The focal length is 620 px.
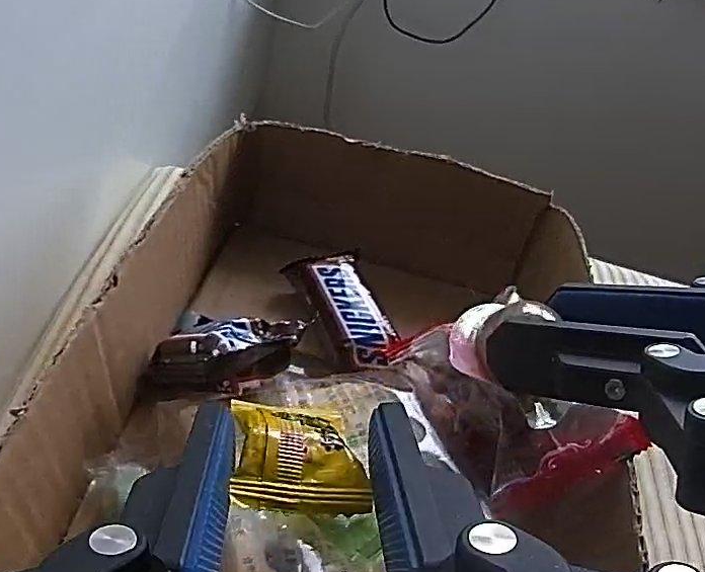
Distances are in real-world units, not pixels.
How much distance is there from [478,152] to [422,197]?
472 mm

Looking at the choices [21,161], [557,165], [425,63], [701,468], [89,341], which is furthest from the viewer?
[557,165]

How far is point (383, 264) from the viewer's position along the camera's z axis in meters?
0.324

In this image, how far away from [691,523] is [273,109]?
642 millimetres

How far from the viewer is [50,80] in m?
0.208

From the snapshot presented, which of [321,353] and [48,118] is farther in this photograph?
[321,353]

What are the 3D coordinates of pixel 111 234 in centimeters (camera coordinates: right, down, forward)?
(-12.7, -2.7, 31.3)

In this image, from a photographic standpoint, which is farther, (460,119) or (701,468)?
(460,119)

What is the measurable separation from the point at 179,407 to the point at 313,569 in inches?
2.83

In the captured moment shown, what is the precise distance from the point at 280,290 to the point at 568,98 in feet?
1.791

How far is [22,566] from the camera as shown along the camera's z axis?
145 mm

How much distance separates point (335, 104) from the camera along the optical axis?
72.3cm

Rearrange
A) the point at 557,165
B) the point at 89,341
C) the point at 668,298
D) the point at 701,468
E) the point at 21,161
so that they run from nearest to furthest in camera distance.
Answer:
the point at 701,468
the point at 668,298
the point at 89,341
the point at 21,161
the point at 557,165

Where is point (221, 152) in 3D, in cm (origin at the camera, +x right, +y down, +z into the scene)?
(-6.0, -6.1, 27.6)

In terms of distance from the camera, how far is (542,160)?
74.3cm

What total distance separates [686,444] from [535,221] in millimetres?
223

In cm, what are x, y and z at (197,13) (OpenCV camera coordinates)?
(-10.2, -18.1, 37.8)

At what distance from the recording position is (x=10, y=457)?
0.138 metres

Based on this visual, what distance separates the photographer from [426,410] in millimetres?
208

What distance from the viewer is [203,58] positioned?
43.0 cm

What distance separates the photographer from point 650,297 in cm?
15.4

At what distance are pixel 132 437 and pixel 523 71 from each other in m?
0.626

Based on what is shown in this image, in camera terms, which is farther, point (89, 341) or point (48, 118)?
point (48, 118)
